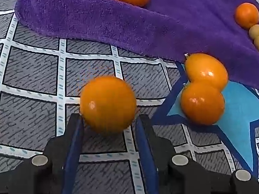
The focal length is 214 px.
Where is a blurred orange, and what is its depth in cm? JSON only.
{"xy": [107, 104], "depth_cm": 11.1}
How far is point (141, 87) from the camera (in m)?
0.158
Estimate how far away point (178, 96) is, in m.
0.158
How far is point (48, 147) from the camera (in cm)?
8.6
